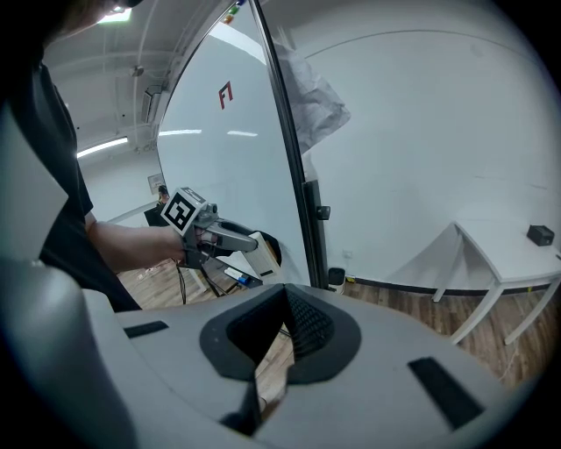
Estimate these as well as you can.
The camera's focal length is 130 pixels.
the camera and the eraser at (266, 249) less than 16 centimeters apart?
no
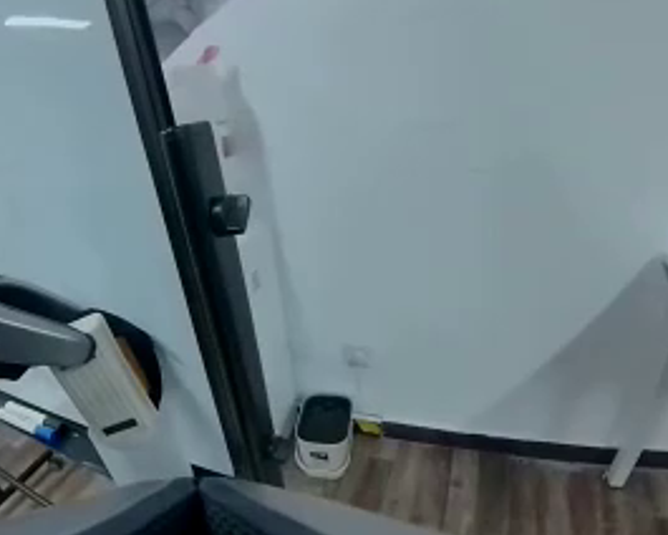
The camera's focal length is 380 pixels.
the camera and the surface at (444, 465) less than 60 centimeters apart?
no
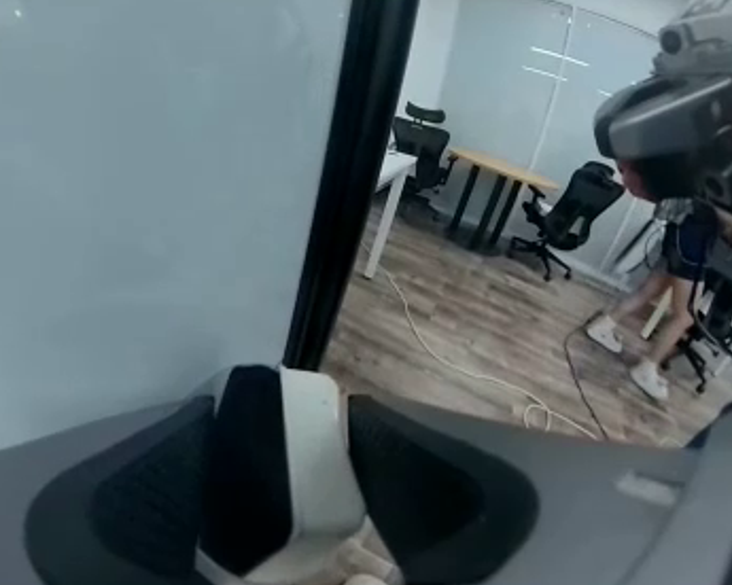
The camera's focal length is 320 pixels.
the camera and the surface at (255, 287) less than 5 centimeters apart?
no
